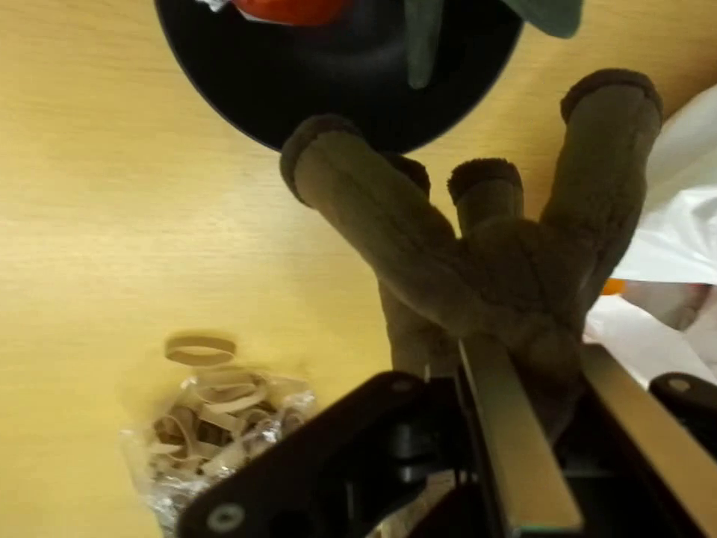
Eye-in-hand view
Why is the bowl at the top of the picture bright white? It isn't white; it's black.
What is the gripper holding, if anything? It is holding a brown plush toy with its legs sticking out.
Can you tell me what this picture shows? A gripper holds a soft brown toy above a light wooden table, with a dark bowl, a clear bag of rubber bands and some white plastic around it.
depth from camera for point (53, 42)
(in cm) Approx. 31.9 cm
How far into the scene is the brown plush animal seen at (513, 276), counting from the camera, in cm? Approx. 12.6 cm
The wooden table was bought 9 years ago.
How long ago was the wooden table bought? The wooden table was bought 9 years ago.
